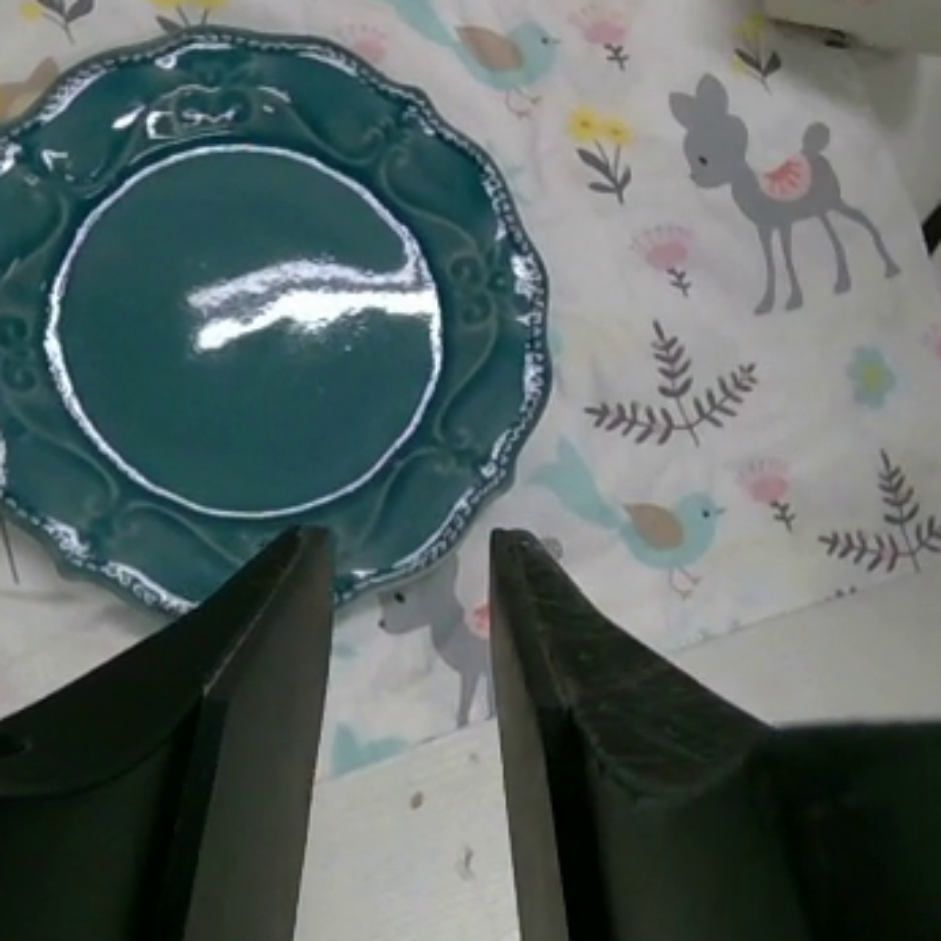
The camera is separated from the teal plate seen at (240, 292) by 370 mm.
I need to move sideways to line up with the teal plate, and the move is 65 mm left.
